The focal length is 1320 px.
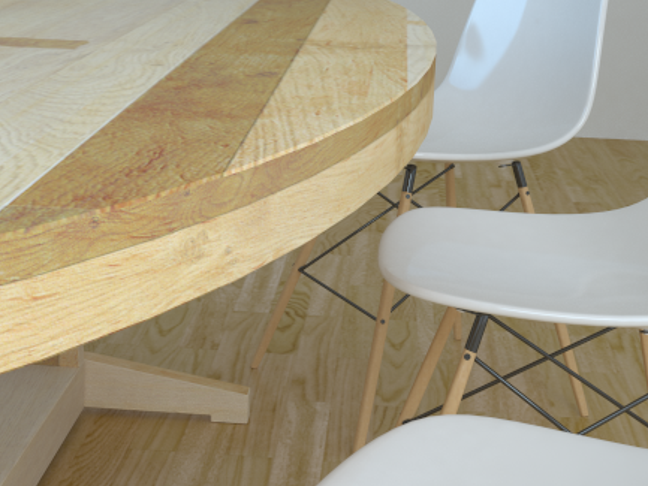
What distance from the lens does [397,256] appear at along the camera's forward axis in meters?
1.52

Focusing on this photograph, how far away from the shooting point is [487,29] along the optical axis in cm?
244

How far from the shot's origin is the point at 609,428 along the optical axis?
2.27 m

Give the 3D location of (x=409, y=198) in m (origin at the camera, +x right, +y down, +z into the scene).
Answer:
(0.14, -0.07, 2.14)

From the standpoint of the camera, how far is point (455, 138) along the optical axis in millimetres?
2331

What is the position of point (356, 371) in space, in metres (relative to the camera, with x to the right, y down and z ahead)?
(0.06, 0.23, 2.47)

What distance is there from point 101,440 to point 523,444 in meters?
1.22

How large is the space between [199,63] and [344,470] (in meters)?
0.39

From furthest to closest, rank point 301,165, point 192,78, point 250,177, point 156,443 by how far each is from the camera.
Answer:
point 156,443 > point 192,78 > point 301,165 > point 250,177

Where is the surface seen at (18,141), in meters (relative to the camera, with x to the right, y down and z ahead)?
(-0.19, -0.06, 0.81)

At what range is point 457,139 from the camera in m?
2.32

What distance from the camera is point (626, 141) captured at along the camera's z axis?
474 centimetres

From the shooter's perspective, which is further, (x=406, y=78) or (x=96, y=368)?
(x=96, y=368)

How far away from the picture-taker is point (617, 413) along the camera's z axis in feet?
4.77

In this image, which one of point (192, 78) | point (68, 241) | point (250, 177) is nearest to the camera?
point (68, 241)

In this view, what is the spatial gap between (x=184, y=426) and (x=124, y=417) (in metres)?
0.11

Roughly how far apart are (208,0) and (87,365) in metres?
0.75

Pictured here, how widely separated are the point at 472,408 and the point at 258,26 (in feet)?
3.50

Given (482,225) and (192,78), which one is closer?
(192,78)

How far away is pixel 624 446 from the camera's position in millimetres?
1037

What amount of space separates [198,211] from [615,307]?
78 centimetres

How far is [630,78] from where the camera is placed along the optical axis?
186 inches
